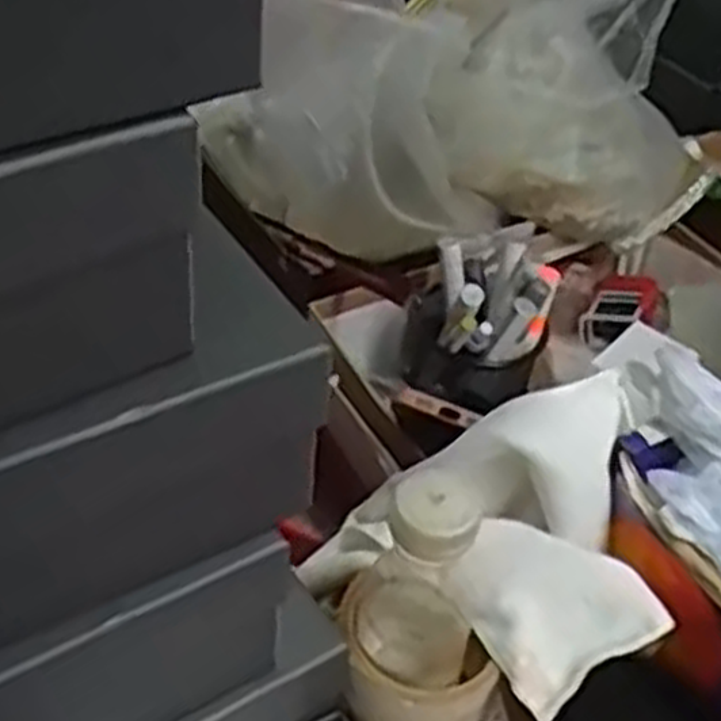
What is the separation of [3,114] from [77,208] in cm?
3.2

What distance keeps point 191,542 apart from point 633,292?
47.4cm

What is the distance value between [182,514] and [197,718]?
14.4cm

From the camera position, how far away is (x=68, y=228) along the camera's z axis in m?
0.312

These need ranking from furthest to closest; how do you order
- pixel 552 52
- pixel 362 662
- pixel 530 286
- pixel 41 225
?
pixel 552 52 > pixel 530 286 > pixel 362 662 > pixel 41 225

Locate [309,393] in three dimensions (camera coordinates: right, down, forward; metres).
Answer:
(-0.019, 0.012, 0.394)

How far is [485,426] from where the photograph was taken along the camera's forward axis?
547 millimetres

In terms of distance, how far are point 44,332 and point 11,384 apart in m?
0.021

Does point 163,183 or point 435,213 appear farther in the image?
point 435,213

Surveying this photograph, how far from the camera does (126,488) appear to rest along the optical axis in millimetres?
364

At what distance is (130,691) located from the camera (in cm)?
44.6

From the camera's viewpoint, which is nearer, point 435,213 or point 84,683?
point 84,683

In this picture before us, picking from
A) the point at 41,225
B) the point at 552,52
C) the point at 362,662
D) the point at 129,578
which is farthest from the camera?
the point at 552,52

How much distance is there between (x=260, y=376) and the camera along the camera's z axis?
0.378 meters

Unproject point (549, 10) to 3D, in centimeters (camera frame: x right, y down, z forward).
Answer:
(12.9, -23.9, 72.8)

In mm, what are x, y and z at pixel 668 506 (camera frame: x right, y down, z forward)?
(152, 72, 526)

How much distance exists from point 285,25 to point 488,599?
367mm

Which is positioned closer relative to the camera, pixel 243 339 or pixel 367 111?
pixel 243 339

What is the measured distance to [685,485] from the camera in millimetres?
535

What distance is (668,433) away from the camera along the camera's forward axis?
22.17 inches

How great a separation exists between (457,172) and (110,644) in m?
0.444

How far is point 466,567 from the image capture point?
55.1cm

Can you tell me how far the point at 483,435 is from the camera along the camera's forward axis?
549 mm
